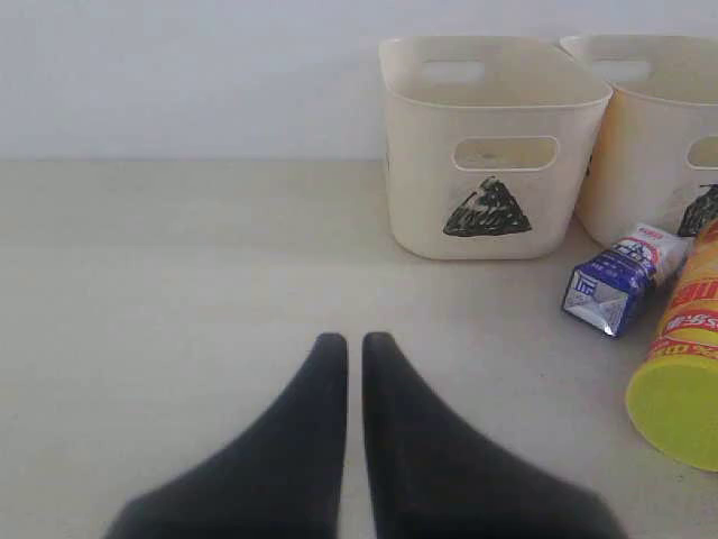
Operator: Is the distance from the camera to the spot at <104, 421> greater than the distance to the spot at <140, 336>?
Robot: No
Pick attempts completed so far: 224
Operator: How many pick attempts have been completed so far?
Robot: So far, 224 pick attempts have been completed.
Operator: What is the depth value of the spot at <244, 246>?
Robot: 516 mm
Operator: Is the small carton near <617, 281> nearer to the camera than the spot at <199, 54>, or the other way round?
Robot: The small carton near <617, 281>
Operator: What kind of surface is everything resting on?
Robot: A plain, pale tabletop
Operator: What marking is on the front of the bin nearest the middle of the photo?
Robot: A black, mountain-like triangle
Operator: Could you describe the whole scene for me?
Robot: Two cream bins with handle cutouts stand against a pale wall at the back right of a light surface. In front of them on the right lie a small blue and white carton and an orange container with a yellow end. The dark fingers of a gripper reach in from the bottom, and the left side of the surface is empty.
